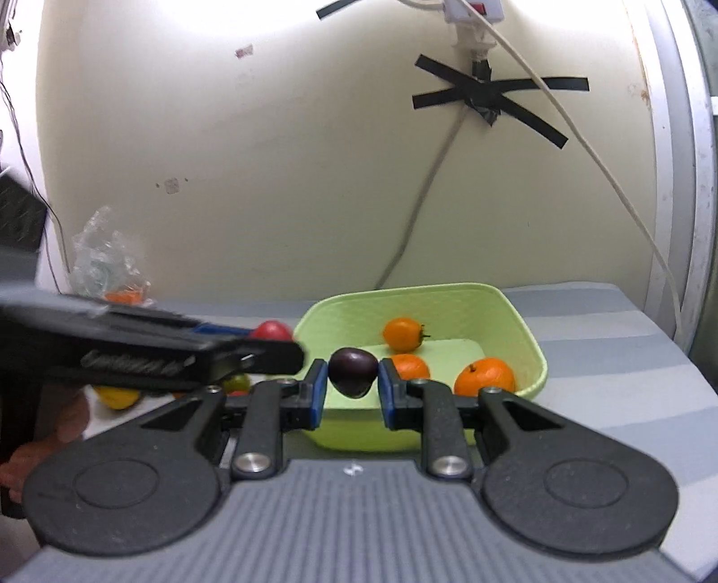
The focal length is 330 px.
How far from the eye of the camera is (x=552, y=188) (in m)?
0.359

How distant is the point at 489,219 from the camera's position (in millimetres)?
400

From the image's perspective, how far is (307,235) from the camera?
479 millimetres

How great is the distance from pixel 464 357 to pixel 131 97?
699 mm

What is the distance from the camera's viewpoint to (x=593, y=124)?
0.307 meters

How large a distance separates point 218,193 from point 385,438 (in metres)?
0.456

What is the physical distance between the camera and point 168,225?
1.784 ft

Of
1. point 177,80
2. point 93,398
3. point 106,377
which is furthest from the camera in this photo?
point 177,80

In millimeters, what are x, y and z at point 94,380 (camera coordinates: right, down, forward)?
(-80, 30, 78)

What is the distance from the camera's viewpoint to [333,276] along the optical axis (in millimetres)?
494

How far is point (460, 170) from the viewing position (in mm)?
387

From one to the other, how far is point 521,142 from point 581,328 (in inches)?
9.26

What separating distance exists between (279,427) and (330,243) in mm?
414

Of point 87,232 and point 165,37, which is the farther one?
point 87,232

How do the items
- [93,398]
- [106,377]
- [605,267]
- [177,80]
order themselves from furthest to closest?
[177,80]
[605,267]
[93,398]
[106,377]

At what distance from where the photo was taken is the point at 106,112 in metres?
0.489

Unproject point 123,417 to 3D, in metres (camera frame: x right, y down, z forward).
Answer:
(-0.230, 0.134, 0.260)

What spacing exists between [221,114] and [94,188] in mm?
410

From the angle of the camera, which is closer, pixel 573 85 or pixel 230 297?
pixel 573 85

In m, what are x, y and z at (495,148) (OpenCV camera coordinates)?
(0.181, -0.171, 0.363)

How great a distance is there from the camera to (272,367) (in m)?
0.146

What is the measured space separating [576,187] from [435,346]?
28.7cm

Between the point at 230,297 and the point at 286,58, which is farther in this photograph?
the point at 230,297
